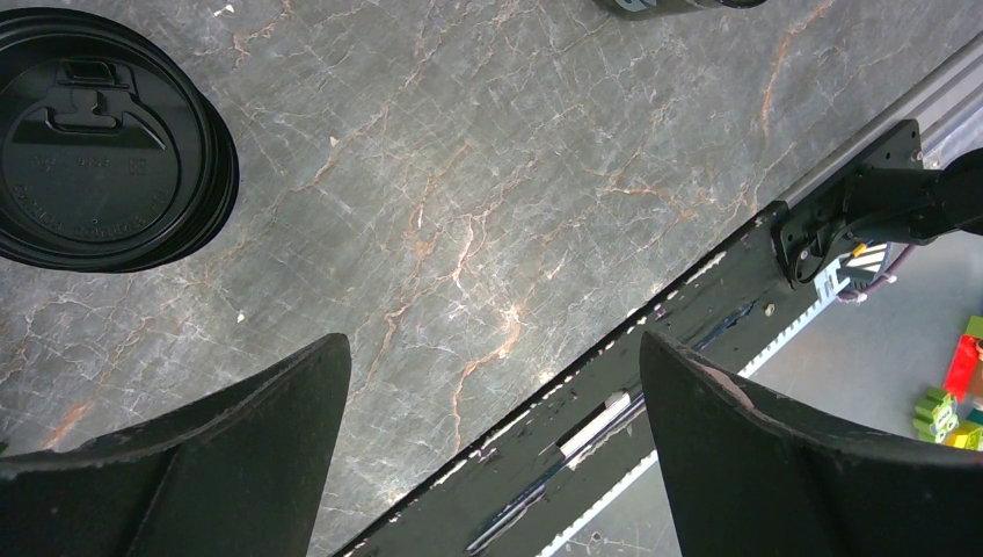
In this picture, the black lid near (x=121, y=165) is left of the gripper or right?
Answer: left
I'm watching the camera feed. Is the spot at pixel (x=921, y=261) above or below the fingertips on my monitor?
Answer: above
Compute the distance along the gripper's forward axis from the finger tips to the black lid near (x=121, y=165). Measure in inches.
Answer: 3.1 in
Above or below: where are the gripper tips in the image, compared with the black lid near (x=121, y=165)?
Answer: below
